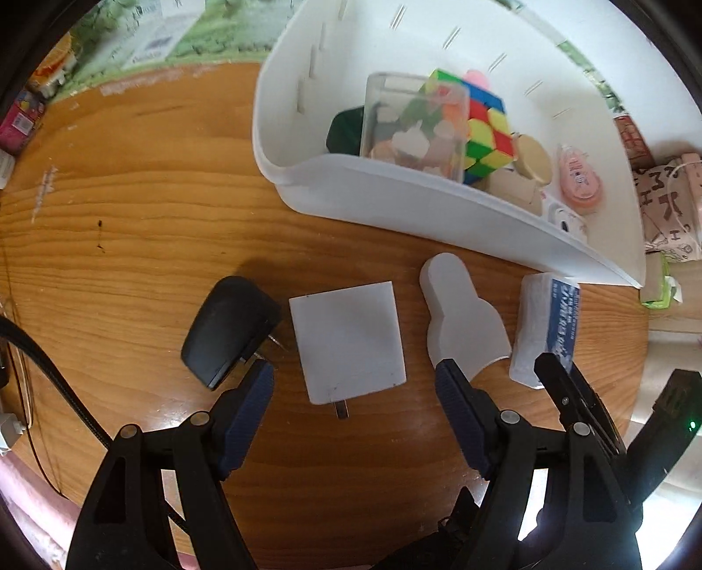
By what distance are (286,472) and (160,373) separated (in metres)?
0.106

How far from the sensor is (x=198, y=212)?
14.1 cm

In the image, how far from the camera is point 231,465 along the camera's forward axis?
2.51 inches

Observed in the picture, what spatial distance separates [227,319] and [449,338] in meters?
0.125

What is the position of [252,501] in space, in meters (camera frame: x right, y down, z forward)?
(-0.073, 0.152, 0.143)

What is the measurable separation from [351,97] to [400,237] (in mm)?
114

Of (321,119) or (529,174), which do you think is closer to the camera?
(321,119)

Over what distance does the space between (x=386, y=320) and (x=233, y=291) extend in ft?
0.256

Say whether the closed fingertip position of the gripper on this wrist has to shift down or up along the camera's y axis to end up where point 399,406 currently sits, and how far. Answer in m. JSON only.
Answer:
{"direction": "down", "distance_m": 0.041}

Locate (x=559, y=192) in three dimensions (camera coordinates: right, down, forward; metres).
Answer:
(0.222, -0.108, 0.211)

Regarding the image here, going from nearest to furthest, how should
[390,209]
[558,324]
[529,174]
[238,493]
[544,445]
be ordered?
[544,445]
[390,209]
[238,493]
[558,324]
[529,174]

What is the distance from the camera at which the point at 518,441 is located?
0.059 metres

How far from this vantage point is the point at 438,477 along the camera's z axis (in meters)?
0.176

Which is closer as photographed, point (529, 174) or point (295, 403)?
point (295, 403)

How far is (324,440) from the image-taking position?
156 millimetres

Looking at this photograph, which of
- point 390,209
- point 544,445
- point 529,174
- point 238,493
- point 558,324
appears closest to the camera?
point 544,445

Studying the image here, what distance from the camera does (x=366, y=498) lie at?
16.2 cm

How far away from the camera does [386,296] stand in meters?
0.135

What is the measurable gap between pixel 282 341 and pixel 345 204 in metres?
0.085

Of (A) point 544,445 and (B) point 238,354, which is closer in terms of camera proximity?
(A) point 544,445

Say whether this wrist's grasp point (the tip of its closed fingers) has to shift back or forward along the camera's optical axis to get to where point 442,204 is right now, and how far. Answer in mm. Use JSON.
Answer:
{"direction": "back", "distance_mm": 34}

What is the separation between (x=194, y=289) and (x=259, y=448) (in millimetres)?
109

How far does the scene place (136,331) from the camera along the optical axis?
0.427 feet

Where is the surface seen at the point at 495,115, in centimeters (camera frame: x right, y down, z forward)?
(9.1, -11.3, 12.5)

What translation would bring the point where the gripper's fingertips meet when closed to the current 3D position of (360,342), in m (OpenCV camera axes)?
(0.005, -0.010, 0.001)

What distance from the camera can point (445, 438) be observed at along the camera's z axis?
177 mm

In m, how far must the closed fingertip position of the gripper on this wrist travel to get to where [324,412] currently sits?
0.051
